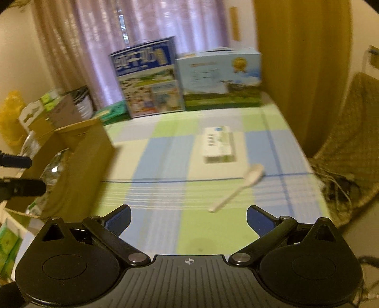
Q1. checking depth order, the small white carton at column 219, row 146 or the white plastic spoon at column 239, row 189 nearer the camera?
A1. The white plastic spoon.

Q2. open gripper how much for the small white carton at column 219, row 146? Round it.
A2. 3in.

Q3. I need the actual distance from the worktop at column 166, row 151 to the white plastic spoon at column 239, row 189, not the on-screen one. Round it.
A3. 9in.

